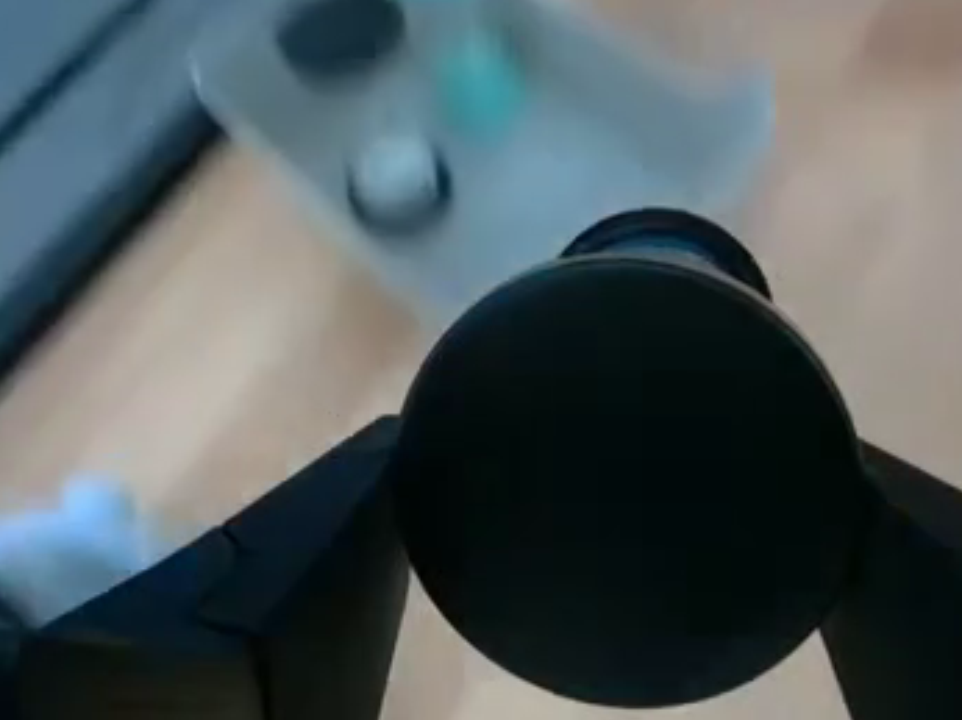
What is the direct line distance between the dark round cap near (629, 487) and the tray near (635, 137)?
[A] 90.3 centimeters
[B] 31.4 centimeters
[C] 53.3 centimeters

[B] 31.4 centimeters

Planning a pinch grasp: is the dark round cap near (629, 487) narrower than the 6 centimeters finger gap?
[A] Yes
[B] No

[A] Yes

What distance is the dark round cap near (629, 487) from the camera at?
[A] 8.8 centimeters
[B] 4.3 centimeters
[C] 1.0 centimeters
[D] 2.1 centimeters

[A] 8.8 centimeters

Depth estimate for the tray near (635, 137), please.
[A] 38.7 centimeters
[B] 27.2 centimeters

[A] 38.7 centimeters

